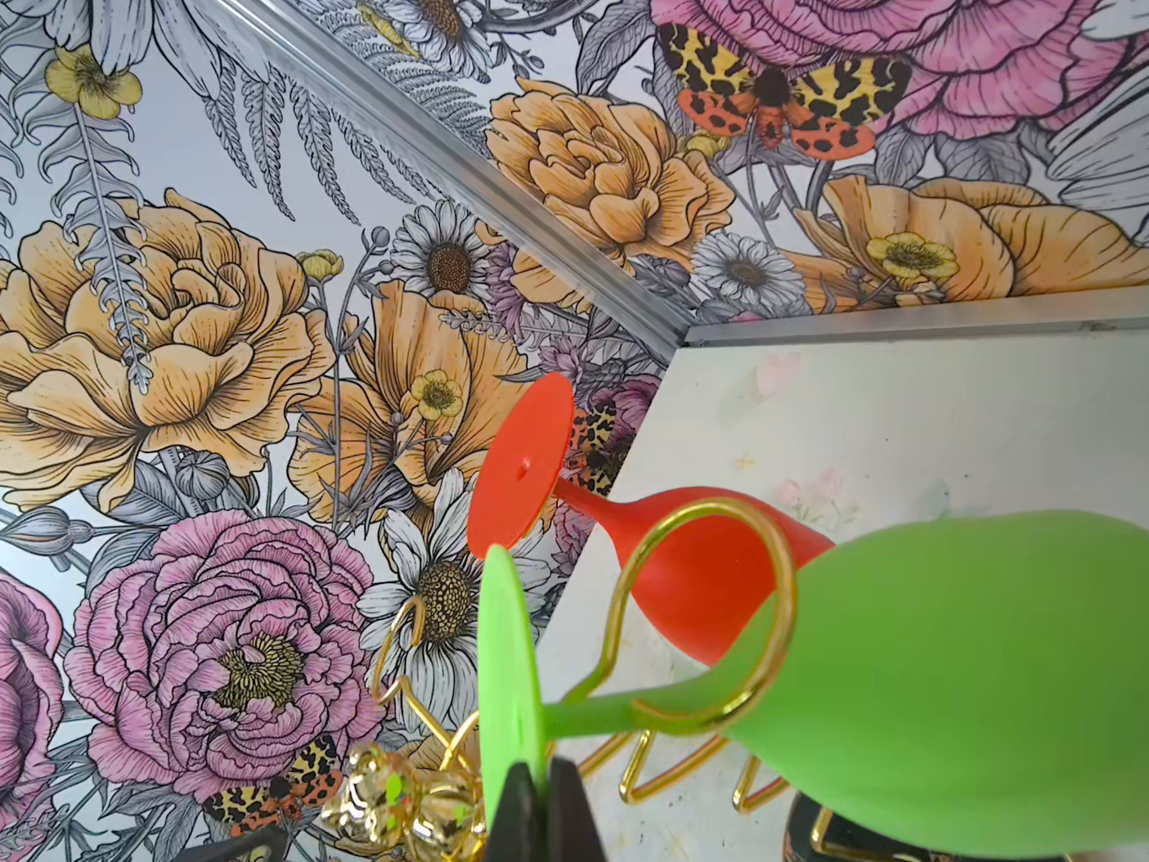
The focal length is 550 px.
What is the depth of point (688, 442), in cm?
63.5
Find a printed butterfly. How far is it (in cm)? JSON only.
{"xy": [849, 92], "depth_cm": 33.1}
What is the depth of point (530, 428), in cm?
22.2
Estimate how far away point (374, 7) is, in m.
0.480
